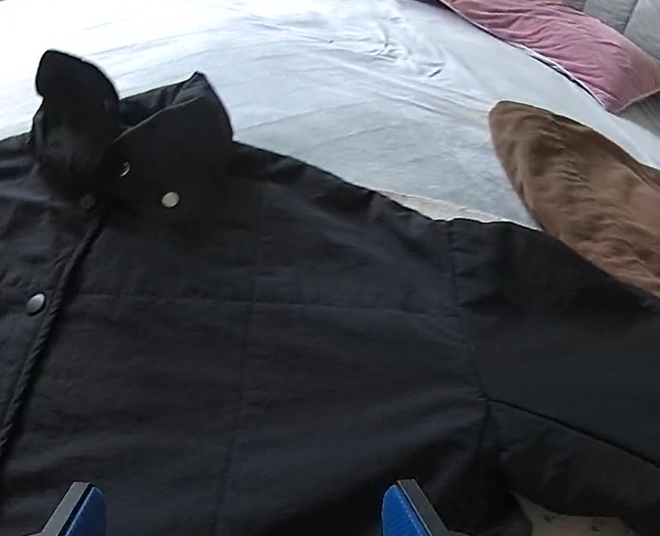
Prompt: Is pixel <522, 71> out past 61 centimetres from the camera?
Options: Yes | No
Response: Yes

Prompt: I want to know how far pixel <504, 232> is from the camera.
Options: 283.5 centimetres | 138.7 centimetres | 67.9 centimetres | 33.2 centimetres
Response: 33.2 centimetres

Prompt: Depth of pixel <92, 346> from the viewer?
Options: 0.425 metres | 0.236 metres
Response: 0.236 metres

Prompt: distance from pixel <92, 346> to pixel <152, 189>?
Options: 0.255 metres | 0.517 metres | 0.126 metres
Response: 0.126 metres

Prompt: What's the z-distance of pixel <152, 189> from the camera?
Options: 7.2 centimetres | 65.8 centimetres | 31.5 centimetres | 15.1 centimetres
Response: 31.5 centimetres

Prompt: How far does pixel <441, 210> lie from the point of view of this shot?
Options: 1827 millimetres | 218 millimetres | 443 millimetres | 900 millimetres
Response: 443 millimetres

